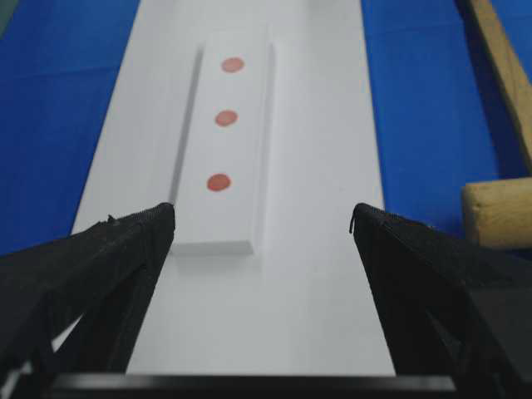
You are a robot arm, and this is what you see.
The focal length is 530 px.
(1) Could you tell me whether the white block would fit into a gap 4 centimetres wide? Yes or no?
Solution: no
